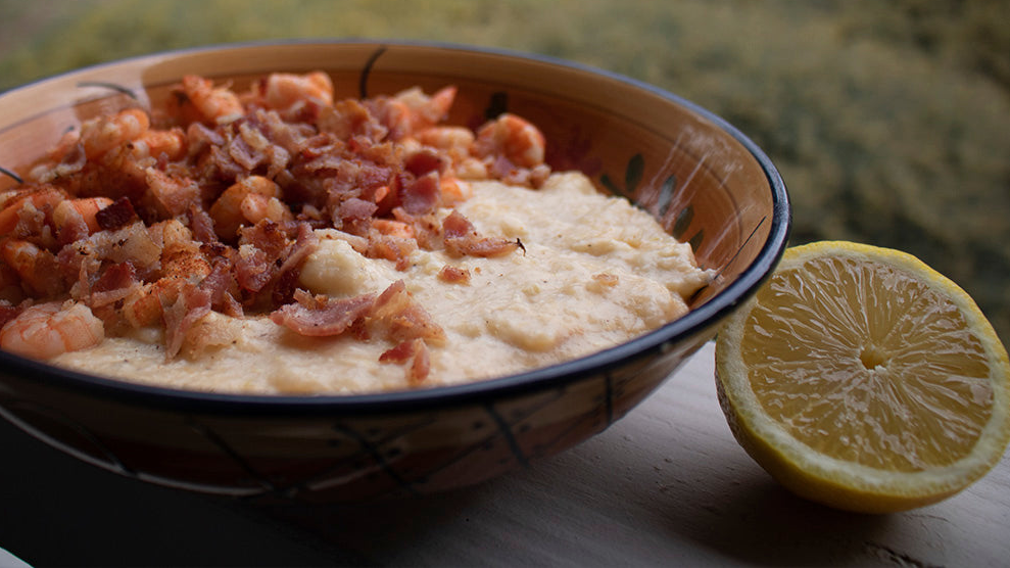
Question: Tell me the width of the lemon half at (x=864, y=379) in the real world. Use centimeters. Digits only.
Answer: 6.3

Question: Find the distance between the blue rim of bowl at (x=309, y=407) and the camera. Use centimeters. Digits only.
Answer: 19.4

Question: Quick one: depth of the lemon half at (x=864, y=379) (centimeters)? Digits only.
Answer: 25.1

